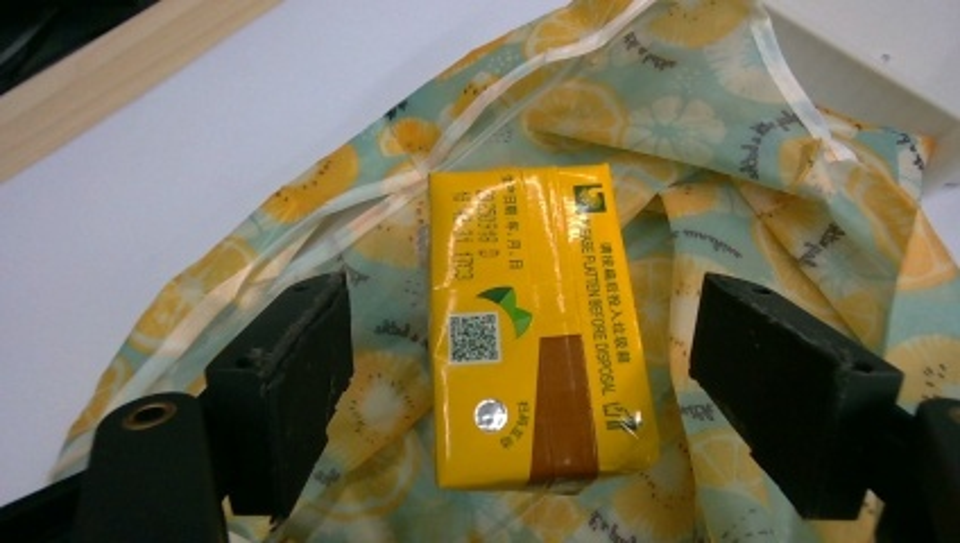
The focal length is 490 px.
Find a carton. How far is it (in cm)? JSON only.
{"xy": [533, 329], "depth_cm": 9.5}
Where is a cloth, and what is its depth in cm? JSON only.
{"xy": [795, 227], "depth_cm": 17.7}
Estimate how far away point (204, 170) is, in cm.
24.4
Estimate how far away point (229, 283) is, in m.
0.19
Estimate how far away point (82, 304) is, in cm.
21.9
